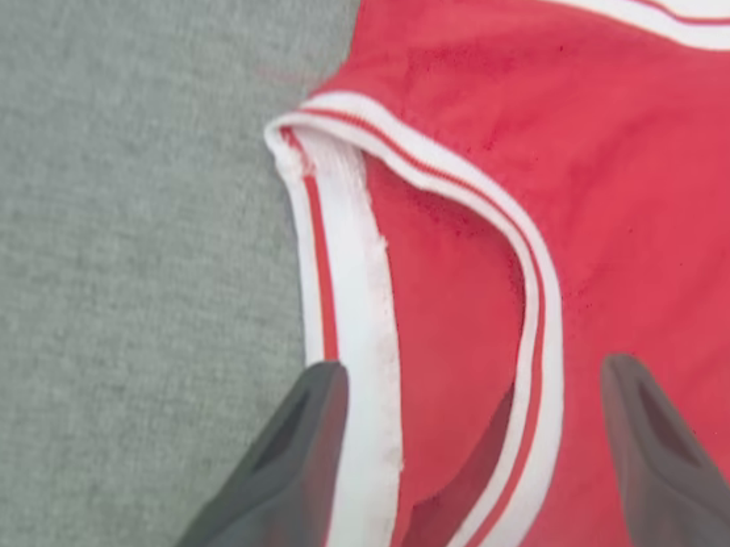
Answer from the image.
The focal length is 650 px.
Prompt: Need depth of pixel (728, 450) from the camera. (Unit: m) Format: JSON
Response: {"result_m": 0.169}

Prompt: Give me the range from the camera to pixel (443, 217). (Unit: m) Format: JSON
Response: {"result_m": 0.181}

Prompt: Order pixel (687, 466) and pixel (436, 242) by distance to the camera: which is closest? Format: JSON
Response: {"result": "pixel (687, 466)"}

Prompt: Is pixel (379, 136) nearer than 0.3 m to the camera or not? Format: JSON
Response: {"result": true}

Prompt: Please estimate how far pixel (258, 204) lies from pixel (379, 136). (Unit: m) Format: JSON
Response: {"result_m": 0.037}

Prompt: Give the depth of pixel (258, 204) relative to the camera. (Unit: m) Format: JSON
Response: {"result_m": 0.179}

Prompt: How far is pixel (728, 450) to pixel (436, 242) (m)? Format: JSON
Response: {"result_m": 0.105}

